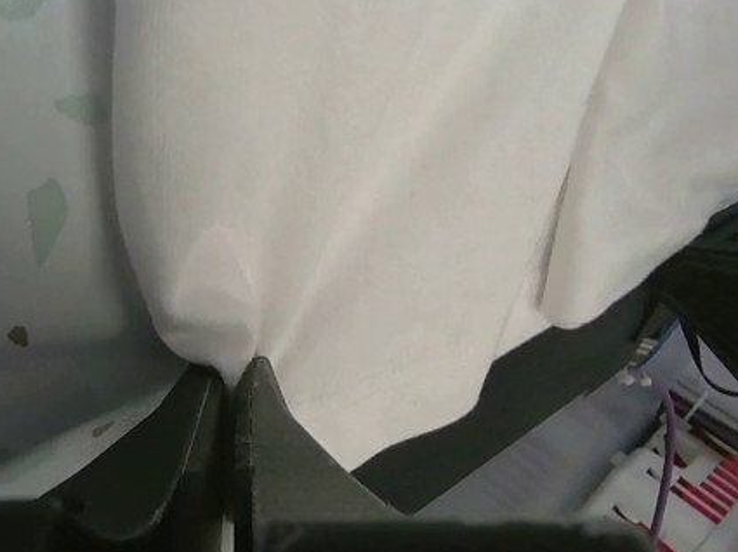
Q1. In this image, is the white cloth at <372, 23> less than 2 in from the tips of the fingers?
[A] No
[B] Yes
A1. A

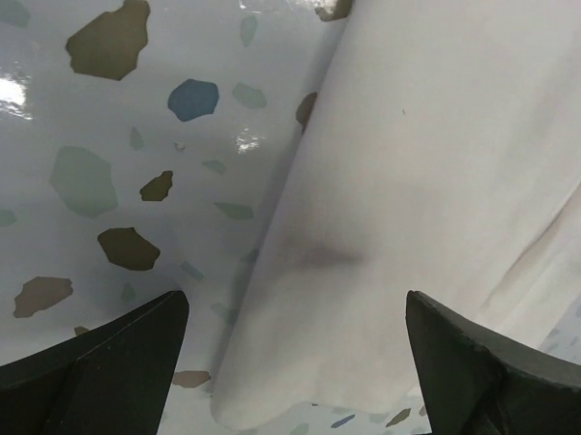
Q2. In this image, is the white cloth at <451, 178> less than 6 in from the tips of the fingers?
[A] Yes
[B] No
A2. A

